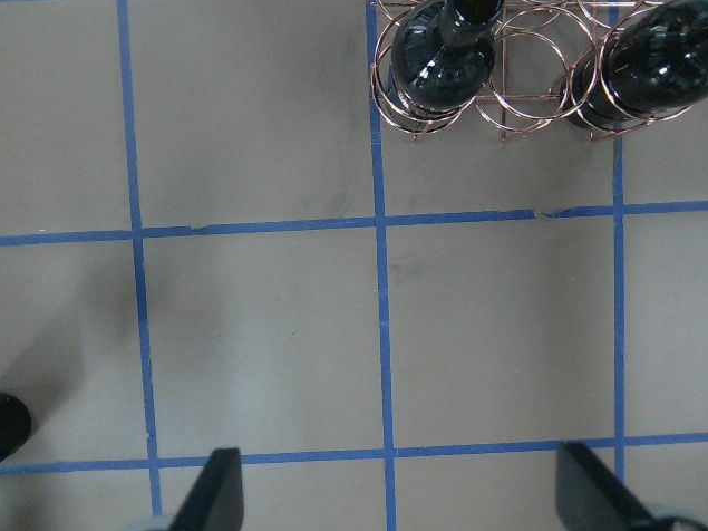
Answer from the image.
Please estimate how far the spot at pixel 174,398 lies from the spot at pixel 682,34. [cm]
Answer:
53.0 centimeters.
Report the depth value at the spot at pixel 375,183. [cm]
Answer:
51.0 centimeters.
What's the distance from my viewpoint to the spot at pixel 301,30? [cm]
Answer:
49.9 centimeters.
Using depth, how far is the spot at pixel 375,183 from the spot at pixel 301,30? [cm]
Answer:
16.4 centimeters.
